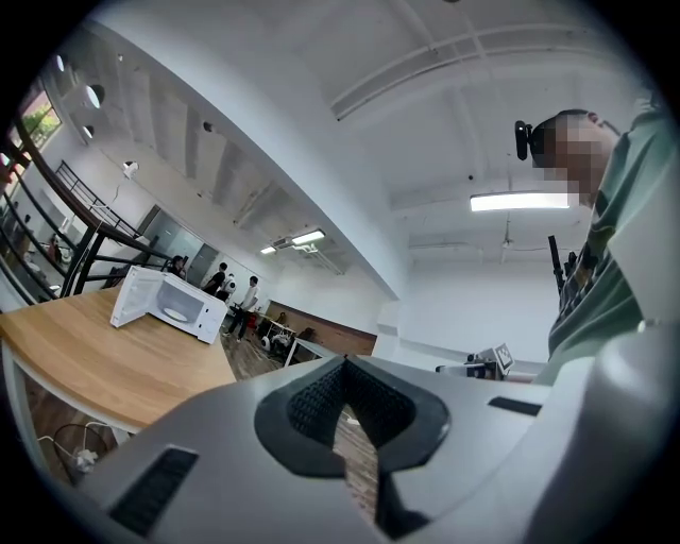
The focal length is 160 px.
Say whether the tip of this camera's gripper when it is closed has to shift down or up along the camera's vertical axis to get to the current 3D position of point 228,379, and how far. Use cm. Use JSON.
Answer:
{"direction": "down", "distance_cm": 40.0}

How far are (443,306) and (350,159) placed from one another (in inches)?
104.08

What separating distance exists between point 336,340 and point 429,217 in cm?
317.1

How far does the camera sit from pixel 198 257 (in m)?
5.129

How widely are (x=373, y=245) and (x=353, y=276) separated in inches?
82.67

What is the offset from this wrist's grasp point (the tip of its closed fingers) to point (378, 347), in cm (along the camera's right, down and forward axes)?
(65.2, 125.7, 261.1)

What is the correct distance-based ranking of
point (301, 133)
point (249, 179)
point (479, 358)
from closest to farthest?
point (479, 358)
point (301, 133)
point (249, 179)

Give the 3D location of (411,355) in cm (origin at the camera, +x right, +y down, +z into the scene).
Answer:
(116.5, 134.1, 241.1)

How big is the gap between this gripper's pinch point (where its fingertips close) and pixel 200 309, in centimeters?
109.2

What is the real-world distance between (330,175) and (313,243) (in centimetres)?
231.0

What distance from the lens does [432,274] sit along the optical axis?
9.173 ft

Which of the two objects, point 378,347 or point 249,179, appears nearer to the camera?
point 378,347

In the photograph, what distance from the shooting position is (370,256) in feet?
6.800

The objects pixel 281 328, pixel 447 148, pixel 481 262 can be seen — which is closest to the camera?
pixel 447 148

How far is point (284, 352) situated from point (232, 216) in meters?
5.235

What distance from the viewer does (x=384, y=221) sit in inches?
92.73

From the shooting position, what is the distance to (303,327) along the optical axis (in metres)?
4.426

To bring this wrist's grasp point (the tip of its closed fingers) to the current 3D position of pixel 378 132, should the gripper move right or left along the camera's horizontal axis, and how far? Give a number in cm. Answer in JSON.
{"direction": "right", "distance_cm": 45.5}

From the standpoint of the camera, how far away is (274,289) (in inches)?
251.99

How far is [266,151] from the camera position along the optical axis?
104.2 cm

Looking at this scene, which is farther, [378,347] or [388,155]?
[378,347]

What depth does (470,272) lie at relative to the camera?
7.784ft

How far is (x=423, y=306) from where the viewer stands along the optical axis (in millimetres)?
2629

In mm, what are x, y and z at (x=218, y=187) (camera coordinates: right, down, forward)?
(-3894, -2781, 3920)

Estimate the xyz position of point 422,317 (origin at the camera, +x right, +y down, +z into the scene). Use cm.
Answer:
(138.0, 71.6, 255.4)

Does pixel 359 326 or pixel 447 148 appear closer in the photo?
pixel 447 148

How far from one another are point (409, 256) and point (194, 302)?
10.570ft
